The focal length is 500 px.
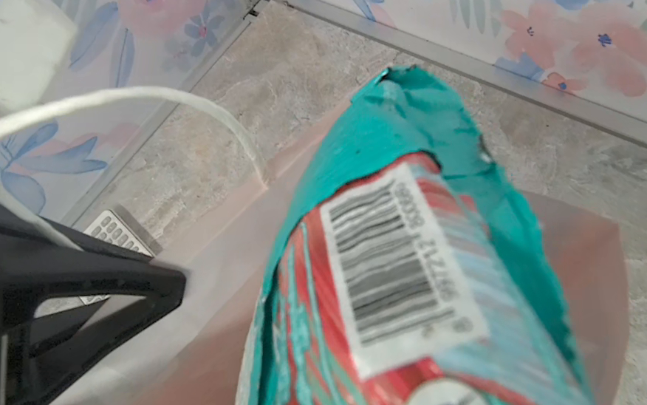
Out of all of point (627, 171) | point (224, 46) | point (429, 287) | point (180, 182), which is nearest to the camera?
point (429, 287)

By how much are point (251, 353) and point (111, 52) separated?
581 mm

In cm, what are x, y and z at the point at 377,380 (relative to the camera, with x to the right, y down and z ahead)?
(0.7, 2.3, 6.9)

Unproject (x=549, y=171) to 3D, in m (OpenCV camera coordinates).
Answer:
(0.211, -0.027, 0.473)

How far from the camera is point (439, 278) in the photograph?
7.2 cm

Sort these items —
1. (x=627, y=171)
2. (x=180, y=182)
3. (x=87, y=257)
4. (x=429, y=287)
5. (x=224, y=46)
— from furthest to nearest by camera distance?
(x=224, y=46) → (x=180, y=182) → (x=627, y=171) → (x=87, y=257) → (x=429, y=287)

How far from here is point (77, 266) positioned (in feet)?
0.55

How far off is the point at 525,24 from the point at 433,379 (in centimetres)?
50.6

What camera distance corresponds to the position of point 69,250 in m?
0.17

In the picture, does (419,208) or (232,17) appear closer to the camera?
(419,208)

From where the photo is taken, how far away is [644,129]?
18.93 inches

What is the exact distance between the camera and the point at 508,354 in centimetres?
6.6

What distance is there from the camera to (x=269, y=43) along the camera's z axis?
2.060 feet

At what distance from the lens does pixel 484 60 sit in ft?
1.84

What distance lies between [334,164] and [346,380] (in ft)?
0.13

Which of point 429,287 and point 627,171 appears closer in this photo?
point 429,287

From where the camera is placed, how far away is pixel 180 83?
2.274 ft

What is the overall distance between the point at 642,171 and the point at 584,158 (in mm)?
47

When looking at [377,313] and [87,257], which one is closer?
[377,313]

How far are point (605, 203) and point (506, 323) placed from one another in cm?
44.2

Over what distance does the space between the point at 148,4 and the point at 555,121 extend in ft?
1.58

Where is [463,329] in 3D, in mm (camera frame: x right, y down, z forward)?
(19, 16, 68)

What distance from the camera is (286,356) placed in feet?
0.27
